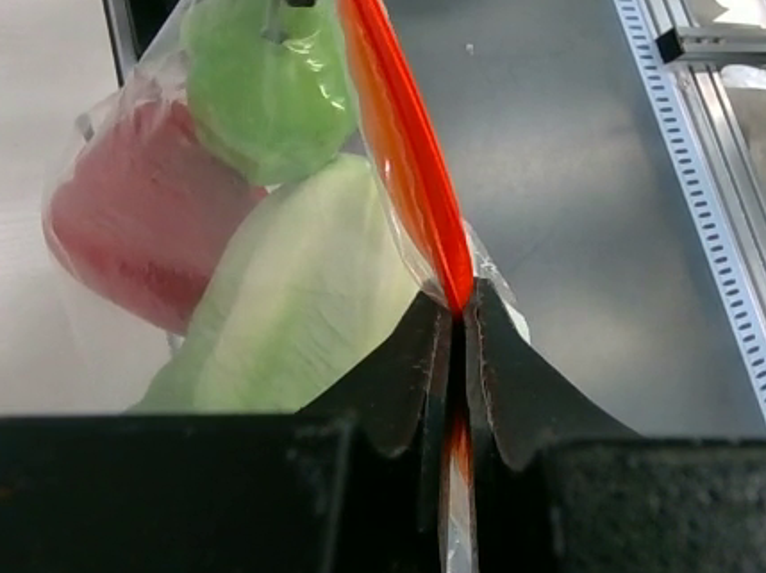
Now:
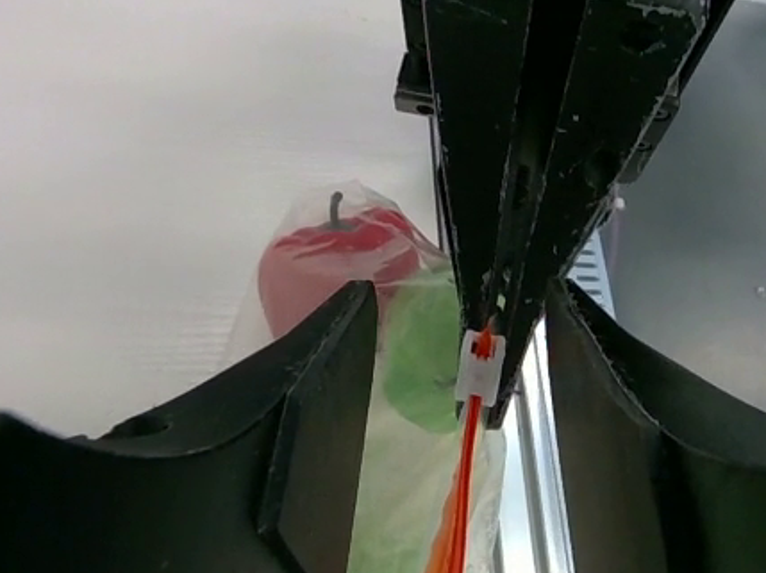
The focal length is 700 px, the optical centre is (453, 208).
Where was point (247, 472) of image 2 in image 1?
on the gripper
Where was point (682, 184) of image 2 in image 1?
out of view
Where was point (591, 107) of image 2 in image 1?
moved
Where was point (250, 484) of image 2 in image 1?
on the gripper
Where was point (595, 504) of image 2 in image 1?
on the gripper
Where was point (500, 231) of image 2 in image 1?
moved
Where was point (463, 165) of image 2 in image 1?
moved
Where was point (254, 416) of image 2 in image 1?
on the gripper
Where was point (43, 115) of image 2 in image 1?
out of view
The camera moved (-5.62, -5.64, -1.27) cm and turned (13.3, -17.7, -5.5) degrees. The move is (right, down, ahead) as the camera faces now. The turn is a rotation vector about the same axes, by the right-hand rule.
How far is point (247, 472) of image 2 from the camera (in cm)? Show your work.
Same point in image 1: it moves with the camera, so can't triangulate
Estimated depth ≈ 6.4 cm
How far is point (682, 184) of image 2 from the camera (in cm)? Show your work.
Same point in image 1: out of view, so can't triangulate
Estimated depth ≈ 60.4 cm
